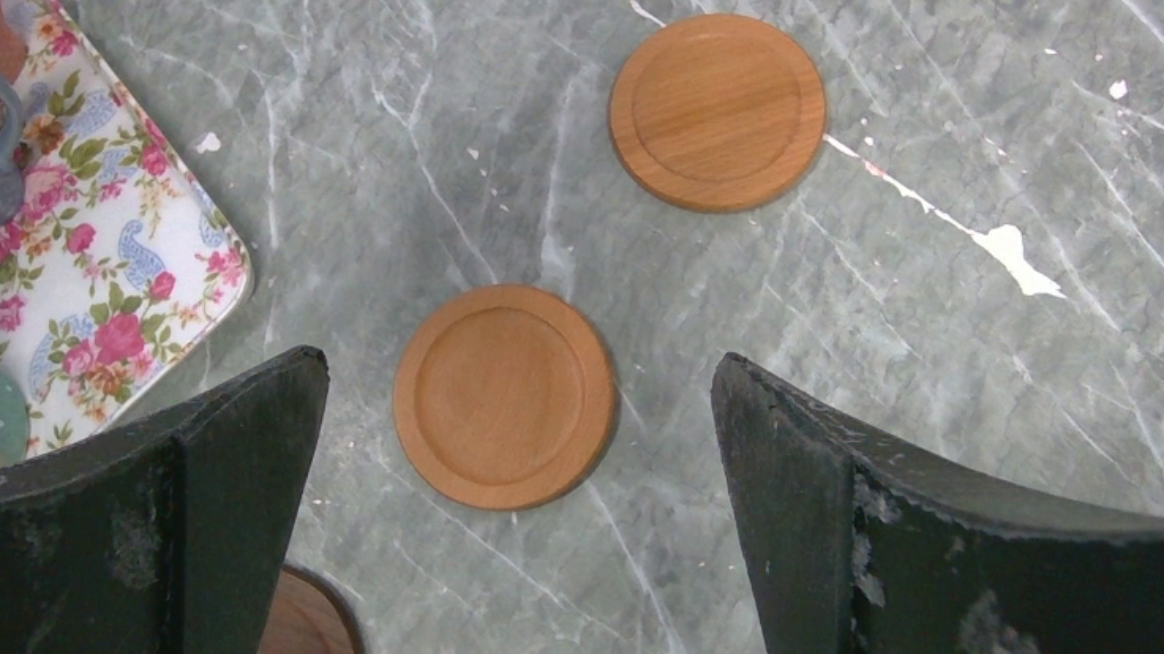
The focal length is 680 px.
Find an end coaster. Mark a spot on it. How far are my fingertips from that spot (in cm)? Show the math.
Where the fingertips would meet: pixel (515, 359), depth ≈ 14.9 cm
End coaster: pixel (719, 89), depth ≈ 29.0 cm
Forward = object depth − fingertip depth = 29.0 − 14.9 = 14.1 cm
Right of the fingertips ≈ 8.1 cm
Down from the fingertips ≈ -9.8 cm
Total distance = √(forward² + right² + down²) = √(14.1² + 8.1² + (-9.8)²) = 19.0 cm
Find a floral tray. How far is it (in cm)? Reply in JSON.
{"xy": [78, 299], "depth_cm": 32.1}
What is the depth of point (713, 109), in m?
0.289
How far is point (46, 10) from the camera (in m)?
0.370
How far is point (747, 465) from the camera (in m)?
0.123
